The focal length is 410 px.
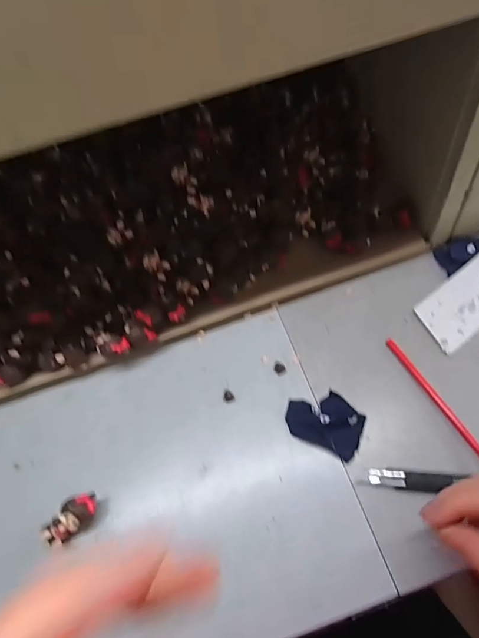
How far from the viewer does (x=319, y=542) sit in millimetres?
295

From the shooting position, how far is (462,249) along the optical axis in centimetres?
40.4

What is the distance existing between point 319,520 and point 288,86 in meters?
0.446

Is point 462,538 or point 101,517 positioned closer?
point 462,538

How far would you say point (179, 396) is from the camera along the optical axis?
0.377m

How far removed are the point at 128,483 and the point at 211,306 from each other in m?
0.179

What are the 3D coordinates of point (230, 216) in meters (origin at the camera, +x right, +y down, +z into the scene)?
(-0.008, -0.102, 0.426)

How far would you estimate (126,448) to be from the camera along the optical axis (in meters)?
0.359

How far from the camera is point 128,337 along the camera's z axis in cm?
37.8

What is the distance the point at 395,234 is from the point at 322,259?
0.078 metres

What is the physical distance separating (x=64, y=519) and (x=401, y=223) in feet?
1.318

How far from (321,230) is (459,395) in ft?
0.683

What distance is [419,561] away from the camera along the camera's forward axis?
10.69 inches

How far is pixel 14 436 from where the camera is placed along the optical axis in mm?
380

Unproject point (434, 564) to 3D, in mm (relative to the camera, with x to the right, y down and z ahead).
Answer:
(141, 177, 267)

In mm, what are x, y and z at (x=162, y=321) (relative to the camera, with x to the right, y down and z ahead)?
(-69, 4, 382)

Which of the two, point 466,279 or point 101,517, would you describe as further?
point 466,279

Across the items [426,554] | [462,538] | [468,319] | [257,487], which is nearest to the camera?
[462,538]

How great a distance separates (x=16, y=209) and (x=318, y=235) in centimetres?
30.7

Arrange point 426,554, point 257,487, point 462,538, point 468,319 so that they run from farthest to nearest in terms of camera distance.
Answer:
point 468,319
point 257,487
point 426,554
point 462,538

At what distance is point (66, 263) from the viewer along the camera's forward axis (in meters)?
0.415

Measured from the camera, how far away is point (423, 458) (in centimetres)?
30.8
